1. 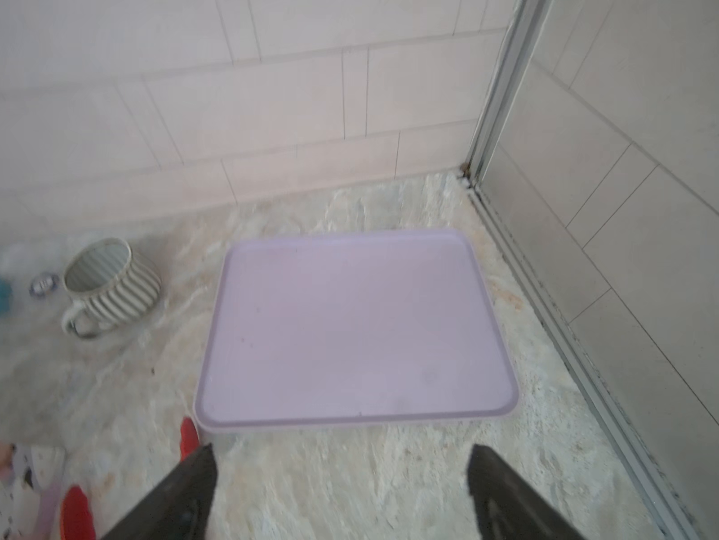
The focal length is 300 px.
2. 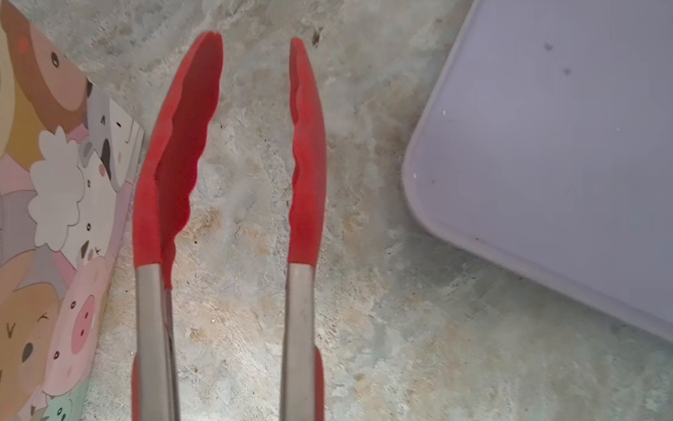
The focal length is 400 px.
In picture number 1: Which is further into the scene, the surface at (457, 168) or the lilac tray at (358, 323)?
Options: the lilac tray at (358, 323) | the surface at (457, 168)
the surface at (457, 168)

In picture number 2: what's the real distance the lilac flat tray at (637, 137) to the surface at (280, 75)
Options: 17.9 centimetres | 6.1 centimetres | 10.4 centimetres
17.9 centimetres

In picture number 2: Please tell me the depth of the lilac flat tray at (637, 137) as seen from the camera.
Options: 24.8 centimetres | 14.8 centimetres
24.8 centimetres

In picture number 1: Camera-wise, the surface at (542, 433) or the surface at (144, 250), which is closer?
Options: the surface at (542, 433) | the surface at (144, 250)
the surface at (542, 433)

